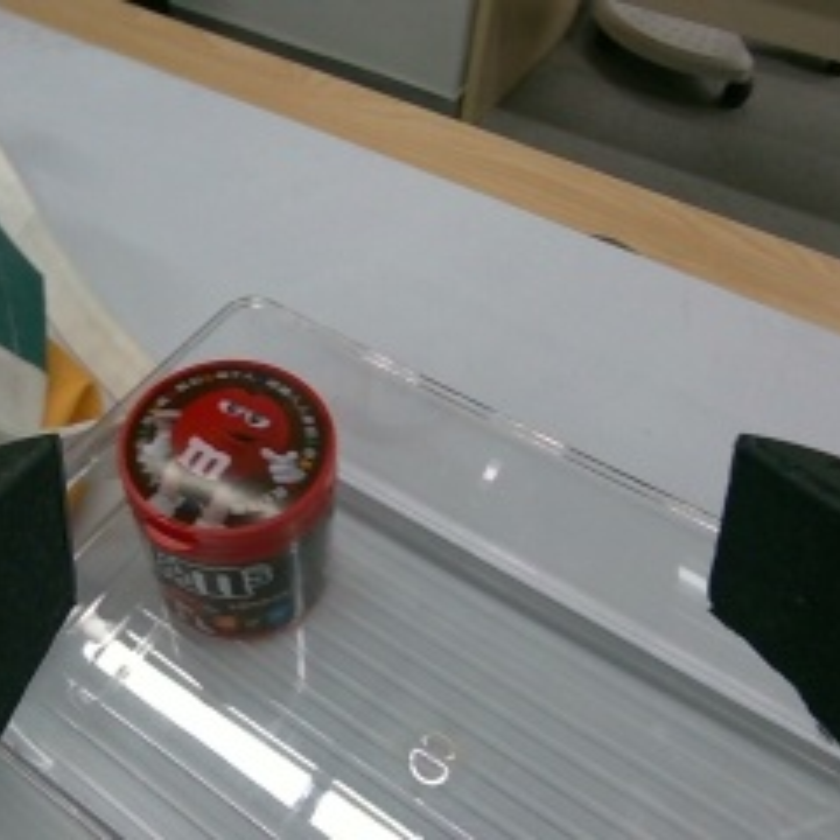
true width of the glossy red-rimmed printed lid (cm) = 6.1
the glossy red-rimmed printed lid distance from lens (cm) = 22.3
